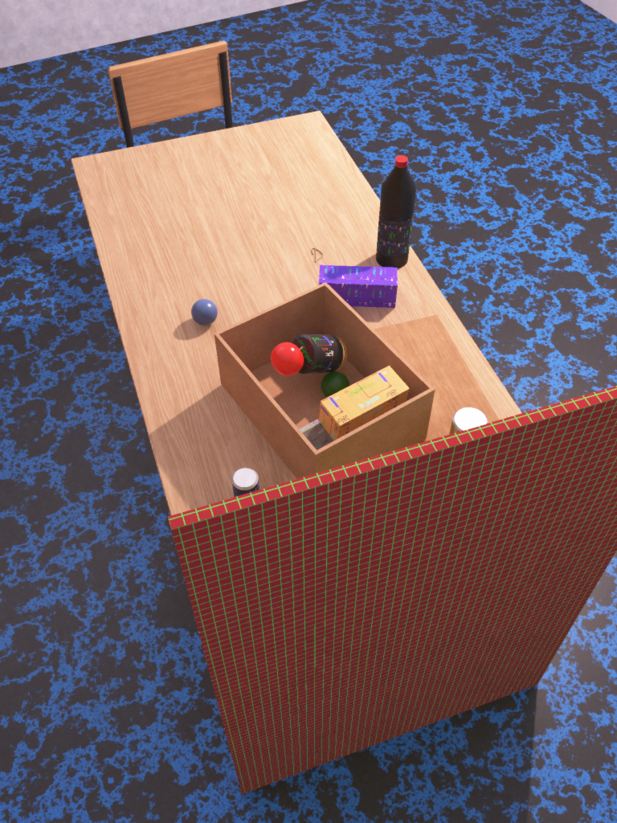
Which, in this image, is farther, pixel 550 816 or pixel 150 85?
pixel 150 85

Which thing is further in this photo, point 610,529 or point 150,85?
point 150,85

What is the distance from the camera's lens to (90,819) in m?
1.99

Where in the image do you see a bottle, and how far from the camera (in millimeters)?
(396, 216), 2027 millimeters

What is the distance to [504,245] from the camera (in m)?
3.38

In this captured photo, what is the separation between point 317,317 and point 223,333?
268mm

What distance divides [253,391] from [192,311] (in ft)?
1.27

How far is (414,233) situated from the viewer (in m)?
3.44

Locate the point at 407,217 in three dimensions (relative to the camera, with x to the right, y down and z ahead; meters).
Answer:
(0.253, -0.494, 2.039)

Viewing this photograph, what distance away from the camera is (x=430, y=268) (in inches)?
129.58

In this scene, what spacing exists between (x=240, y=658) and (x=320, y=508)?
0.44 metres

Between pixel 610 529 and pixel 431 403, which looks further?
pixel 431 403

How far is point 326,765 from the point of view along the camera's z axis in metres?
2.07

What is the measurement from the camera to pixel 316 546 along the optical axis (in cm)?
118.6

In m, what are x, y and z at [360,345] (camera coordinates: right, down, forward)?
(0.120, -0.153, 1.848)

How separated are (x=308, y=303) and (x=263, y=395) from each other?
12.38 inches

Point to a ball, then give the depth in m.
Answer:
(204, 312), 1.979 m

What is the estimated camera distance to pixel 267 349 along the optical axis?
1.90 m

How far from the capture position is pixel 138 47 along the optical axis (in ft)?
14.70
